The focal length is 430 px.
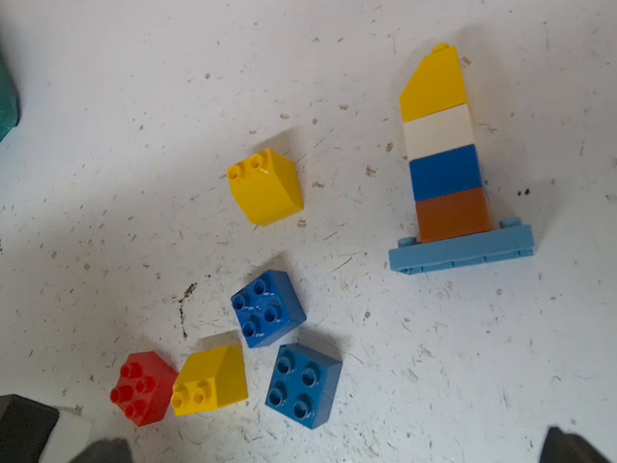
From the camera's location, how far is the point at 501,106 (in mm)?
224

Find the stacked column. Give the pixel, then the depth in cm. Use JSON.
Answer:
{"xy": [447, 168], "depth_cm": 19.8}

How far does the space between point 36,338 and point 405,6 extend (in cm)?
37.4

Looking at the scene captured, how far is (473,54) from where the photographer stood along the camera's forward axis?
23.5 centimetres

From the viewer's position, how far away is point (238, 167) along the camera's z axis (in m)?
0.25

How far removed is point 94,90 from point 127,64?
0.135 feet

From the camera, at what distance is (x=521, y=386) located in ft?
0.65

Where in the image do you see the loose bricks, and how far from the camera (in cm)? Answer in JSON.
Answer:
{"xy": [303, 386], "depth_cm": 22.7}

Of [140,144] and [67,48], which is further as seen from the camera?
[67,48]

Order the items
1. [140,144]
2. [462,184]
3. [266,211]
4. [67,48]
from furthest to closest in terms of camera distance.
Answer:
[67,48], [140,144], [266,211], [462,184]

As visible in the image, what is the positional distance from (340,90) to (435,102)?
0.08 m

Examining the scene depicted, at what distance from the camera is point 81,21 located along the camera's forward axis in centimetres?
41.5

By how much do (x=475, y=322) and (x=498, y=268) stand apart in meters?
0.03

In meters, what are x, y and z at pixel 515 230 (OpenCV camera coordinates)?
(0.089, -0.001, 0.179)

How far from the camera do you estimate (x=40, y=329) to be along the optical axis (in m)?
0.37

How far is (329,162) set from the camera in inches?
10.49

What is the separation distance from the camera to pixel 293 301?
25.3 cm

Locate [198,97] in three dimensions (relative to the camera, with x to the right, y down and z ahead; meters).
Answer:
(-0.083, -0.095, 0.328)

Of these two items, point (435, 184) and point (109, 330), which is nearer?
point (435, 184)
